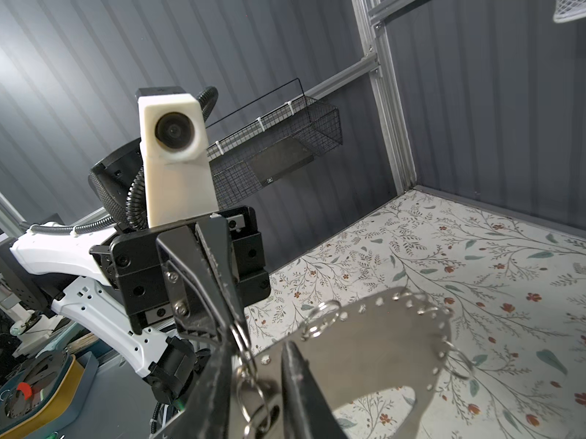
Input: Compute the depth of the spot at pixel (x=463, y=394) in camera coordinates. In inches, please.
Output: Looking through the camera, the spot at pixel (x=463, y=394) is about 15.0 in away.
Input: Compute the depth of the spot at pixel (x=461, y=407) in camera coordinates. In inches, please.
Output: Looking through the camera, the spot at pixel (x=461, y=407) is about 14.6 in away.
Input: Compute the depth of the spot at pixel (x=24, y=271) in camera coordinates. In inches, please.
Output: Looking through the camera, the spot at pixel (x=24, y=271) is about 12.3 in away.
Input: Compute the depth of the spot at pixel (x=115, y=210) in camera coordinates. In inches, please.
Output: Looking through the camera, the spot at pixel (x=115, y=210) is about 8.3 in away.
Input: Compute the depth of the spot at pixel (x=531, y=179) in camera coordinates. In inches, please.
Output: Looking through the camera, the spot at pixel (x=531, y=179) is about 22.5 in away.
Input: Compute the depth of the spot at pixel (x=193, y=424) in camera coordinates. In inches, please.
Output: Looking through the camera, the spot at pixel (x=193, y=424) is about 2.3 in away.
